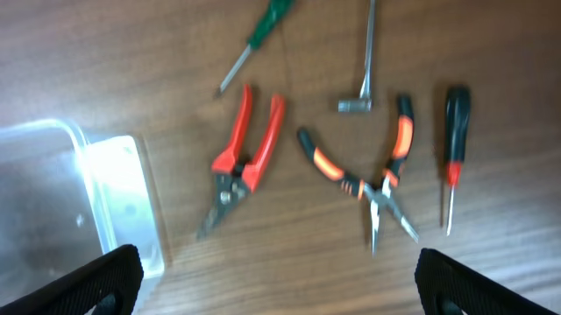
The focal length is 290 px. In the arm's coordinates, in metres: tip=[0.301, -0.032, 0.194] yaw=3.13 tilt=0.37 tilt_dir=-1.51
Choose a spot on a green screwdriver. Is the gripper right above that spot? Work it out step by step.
Green screwdriver: pixel (277, 14)
Where the gripper would land: (283, 178)
Offset right in the image ≈ -0.008 m
Offset up in the image ≈ 0.164 m
Image right, in the arm's axes = (cos(yaw), sin(yaw)) = (cos(3.13), sin(3.13)) = (-1.000, 0.012)
Image up, in the arm's axes = (-sin(yaw), cos(yaw)) = (-0.012, -1.000)
Move = offset right × image right + offset up × image up = -0.008 × (-1.000, 0.012) + 0.164 × (-0.012, -1.000) = (0.006, -0.164) m
Goal = tip + move = (0.301, -0.032) + (0.006, -0.164) = (0.307, -0.196) m
Length of the move = √(0.006² + (-0.164)²) = 0.164 m
Lined up (within 0.02 m)? 0.164 ≥ 0.02, so no
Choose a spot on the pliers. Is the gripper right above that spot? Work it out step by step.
Pliers: pixel (237, 175)
Where the gripper would land: (283, 178)
Offset right in the image ≈ -0.048 m
Offset up in the image ≈ 0.004 m
Image right, in the arm's axes = (cos(yaw), sin(yaw)) = (cos(3.13), sin(3.13)) = (-1.000, 0.012)
Image up, in the arm's axes = (-sin(yaw), cos(yaw)) = (-0.012, -1.000)
Move = offset right × image right + offset up × image up = -0.048 × (-1.000, 0.012) + 0.004 × (-0.012, -1.000) = (0.048, -0.005) m
Goal = tip + move = (0.301, -0.032) + (0.048, -0.005) = (0.349, -0.037) m
Length of the move = √(0.048² + (-0.005)²) = 0.048 m
Lined up (within 0.02 m)? 0.048 ≥ 0.02, so no
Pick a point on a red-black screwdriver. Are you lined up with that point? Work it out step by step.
Red-black screwdriver: pixel (458, 104)
Where the gripper would land: (283, 178)
Offset right in the image ≈ 0.166 m
Offset up in the image ≈ 0.077 m
Image right, in the arm's axes = (cos(yaw), sin(yaw)) = (cos(3.13), sin(3.13)) = (-1.000, 0.012)
Image up, in the arm's axes = (-sin(yaw), cos(yaw)) = (-0.012, -1.000)
Move = offset right × image right + offset up × image up = 0.166 × (-1.000, 0.012) + 0.077 × (-0.012, -1.000) = (-0.167, -0.075) m
Goal = tip + move = (0.301, -0.032) + (-0.167, -0.075) = (0.134, -0.107) m
Length of the move = √((-0.167)² + (-0.075)²) = 0.183 m
Lined up (within 0.02 m)? 0.183 ≥ 0.02, so no
